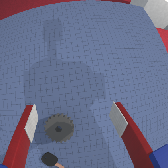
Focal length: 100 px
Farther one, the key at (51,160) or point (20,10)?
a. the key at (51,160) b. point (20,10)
b
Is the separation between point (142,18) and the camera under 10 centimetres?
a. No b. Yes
a
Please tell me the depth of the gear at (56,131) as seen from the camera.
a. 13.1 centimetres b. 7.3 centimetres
a
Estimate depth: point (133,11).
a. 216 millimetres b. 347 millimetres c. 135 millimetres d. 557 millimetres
a
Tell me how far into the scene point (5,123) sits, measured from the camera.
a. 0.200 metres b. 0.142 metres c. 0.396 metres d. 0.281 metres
b
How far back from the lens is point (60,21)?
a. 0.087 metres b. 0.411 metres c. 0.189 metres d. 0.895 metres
c
